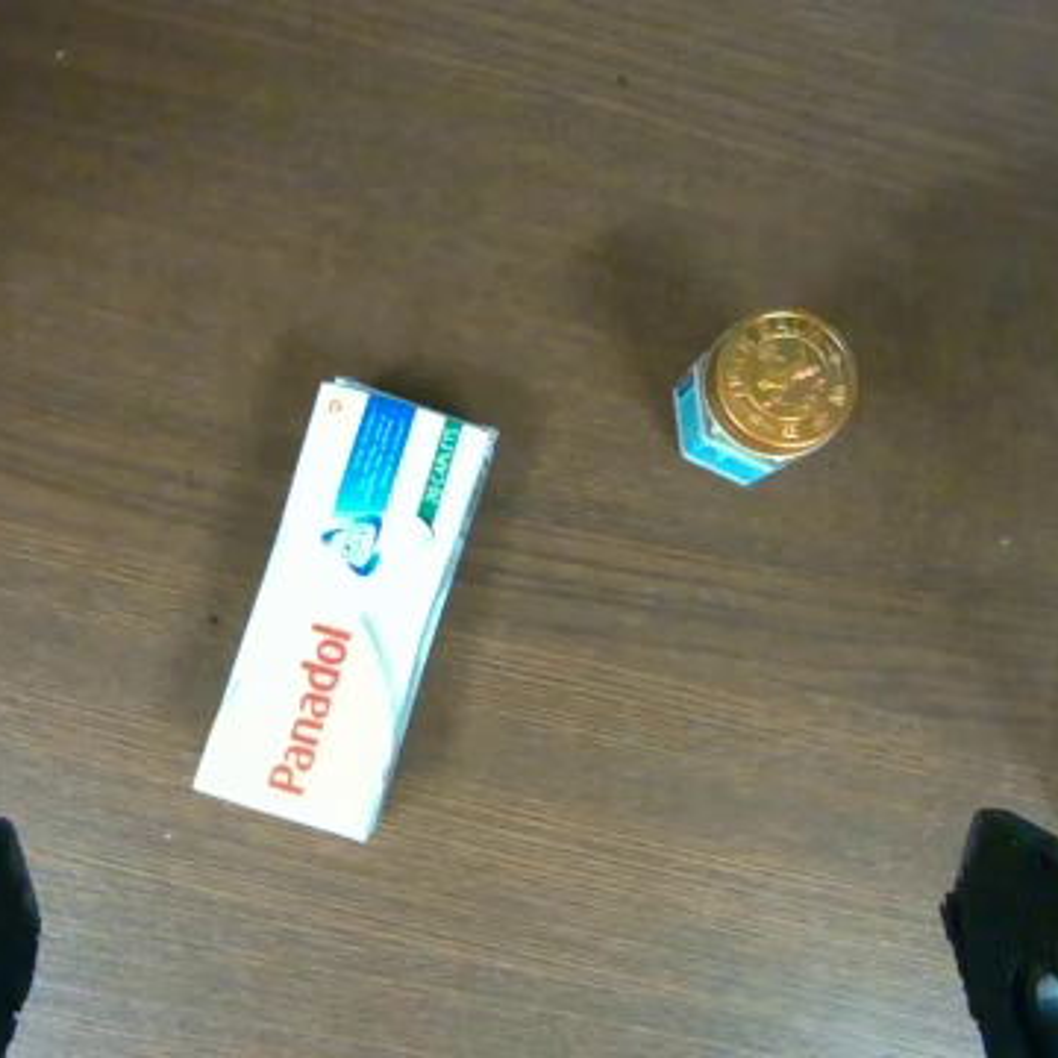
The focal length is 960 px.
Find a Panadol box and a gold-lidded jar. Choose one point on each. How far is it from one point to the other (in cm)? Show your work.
Panadol box: at (345, 612), depth: about 26.4 cm
Gold-lidded jar: at (771, 395), depth: about 25.5 cm
Gap across the image: about 12.9 cm
Depth gap = 26.4 - 25.5 = 0.9 cm
Straight-line distance = sqrt(gap across the image^2 + depth gap^2) = sqrt(12.9^2 + 0.9^2) = 12.9 cm
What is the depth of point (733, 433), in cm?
26.0
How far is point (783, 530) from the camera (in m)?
0.303
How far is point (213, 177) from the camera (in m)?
0.309
